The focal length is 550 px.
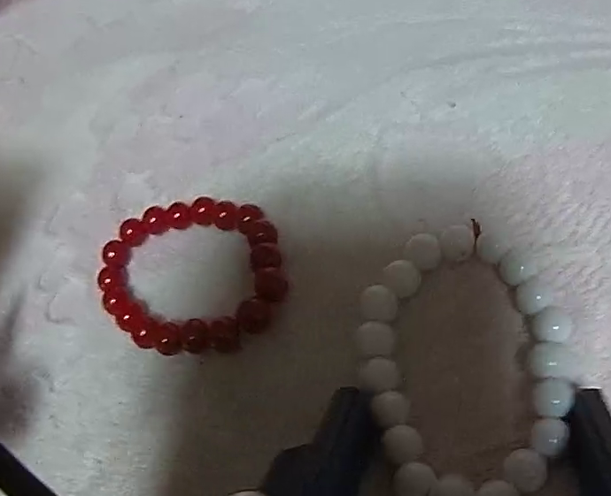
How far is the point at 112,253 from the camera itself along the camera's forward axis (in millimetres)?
174

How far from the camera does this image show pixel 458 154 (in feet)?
0.54

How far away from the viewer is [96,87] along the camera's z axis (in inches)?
10.17

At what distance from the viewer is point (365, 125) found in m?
0.18

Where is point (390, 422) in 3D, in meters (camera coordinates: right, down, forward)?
(0.018, 0.040, 0.119)

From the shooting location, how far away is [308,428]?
0.13 metres

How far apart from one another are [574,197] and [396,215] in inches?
2.07

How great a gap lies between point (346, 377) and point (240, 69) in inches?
5.83

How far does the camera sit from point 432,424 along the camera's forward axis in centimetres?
11.8

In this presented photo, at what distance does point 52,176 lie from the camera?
22.4 centimetres

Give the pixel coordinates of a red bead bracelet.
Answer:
(160, 337)

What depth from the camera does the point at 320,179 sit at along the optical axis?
17.2 centimetres

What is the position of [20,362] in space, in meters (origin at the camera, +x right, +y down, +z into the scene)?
(-0.102, 0.037, 0.169)

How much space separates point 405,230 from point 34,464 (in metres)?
0.14

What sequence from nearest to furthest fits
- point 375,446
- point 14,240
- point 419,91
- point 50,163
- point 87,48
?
1. point 375,446
2. point 419,91
3. point 14,240
4. point 50,163
5. point 87,48

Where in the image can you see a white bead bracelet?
(379, 339)

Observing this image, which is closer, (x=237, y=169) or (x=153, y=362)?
(x=153, y=362)

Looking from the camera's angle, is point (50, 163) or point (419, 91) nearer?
point (419, 91)

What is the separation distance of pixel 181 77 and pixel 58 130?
2.76 inches
